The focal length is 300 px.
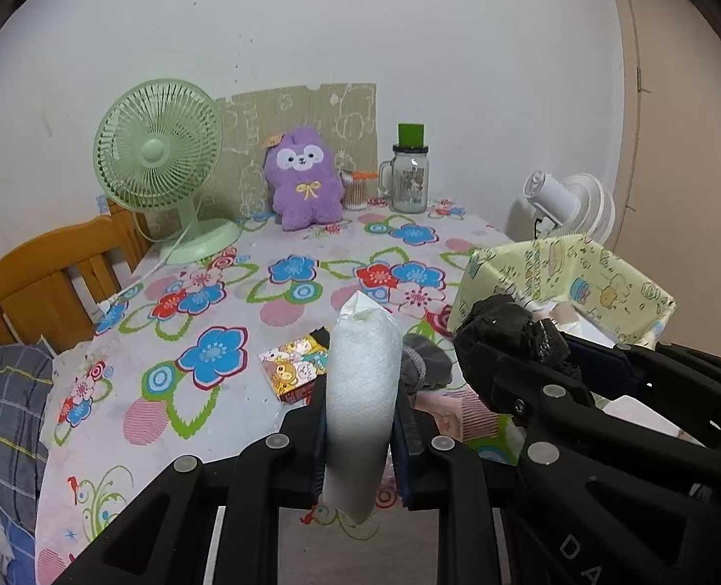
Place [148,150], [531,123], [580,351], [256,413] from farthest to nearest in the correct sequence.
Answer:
[531,123], [148,150], [256,413], [580,351]

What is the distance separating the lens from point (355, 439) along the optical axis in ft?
0.286

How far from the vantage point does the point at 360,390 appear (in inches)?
3.44

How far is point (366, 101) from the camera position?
58.1cm

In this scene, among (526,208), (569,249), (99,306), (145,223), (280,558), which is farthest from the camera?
(526,208)

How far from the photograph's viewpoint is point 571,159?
79.2 centimetres

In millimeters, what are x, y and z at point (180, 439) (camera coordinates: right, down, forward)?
(-153, 124, 202)

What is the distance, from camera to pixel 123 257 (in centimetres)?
56.3

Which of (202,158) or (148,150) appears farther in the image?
(202,158)

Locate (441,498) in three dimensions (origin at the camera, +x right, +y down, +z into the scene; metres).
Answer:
(0.021, 0.053, 0.063)

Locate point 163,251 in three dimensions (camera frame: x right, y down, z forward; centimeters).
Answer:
(-37.3, -8.3, 48.5)

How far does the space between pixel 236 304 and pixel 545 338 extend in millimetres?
348

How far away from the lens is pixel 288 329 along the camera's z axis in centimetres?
31.9

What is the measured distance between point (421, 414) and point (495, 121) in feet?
2.774

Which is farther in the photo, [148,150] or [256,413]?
[148,150]

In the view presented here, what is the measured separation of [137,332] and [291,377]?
252 millimetres

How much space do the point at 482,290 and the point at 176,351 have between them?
317mm

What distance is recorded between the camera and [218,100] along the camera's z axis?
0.486 meters

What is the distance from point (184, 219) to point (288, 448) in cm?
54.5

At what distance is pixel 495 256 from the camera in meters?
0.247

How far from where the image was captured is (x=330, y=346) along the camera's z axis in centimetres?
9.4

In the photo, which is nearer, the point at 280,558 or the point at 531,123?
the point at 280,558

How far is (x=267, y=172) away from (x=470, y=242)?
0.401 meters
